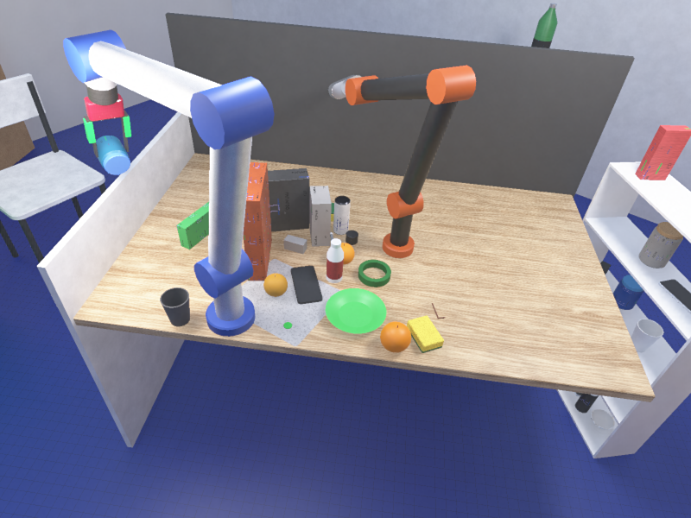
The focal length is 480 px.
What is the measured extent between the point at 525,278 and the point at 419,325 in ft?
1.482

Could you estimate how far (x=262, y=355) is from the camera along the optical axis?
2.141 m

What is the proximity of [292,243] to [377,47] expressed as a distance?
0.744 m

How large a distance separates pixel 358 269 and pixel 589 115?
1019 millimetres

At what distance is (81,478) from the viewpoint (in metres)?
1.701

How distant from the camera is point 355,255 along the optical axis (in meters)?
1.595

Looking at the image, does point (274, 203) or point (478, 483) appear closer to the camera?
point (274, 203)

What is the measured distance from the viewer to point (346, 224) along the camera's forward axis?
164.7 centimetres

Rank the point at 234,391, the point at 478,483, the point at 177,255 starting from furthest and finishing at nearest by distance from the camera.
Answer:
the point at 234,391 > the point at 478,483 > the point at 177,255

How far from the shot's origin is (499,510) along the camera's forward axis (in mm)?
1695

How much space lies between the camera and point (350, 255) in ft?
4.993

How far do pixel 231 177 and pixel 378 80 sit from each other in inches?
25.84

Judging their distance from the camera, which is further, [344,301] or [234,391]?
[234,391]

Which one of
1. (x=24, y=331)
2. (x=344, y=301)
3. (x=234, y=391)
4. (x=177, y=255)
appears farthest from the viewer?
(x=24, y=331)

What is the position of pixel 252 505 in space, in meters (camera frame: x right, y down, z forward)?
(-0.321, 0.852, 1.664)

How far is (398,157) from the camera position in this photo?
193.5cm

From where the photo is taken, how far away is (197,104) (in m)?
0.839

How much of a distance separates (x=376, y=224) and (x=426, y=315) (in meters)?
0.477

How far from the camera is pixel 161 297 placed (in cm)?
129.4

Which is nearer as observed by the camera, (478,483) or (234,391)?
(478,483)

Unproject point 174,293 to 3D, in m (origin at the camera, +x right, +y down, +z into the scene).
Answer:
(-0.472, 0.094, 1.325)

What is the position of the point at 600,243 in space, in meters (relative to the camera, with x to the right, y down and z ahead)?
(1.023, -0.064, 1.931)

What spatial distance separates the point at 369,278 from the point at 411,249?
204 mm
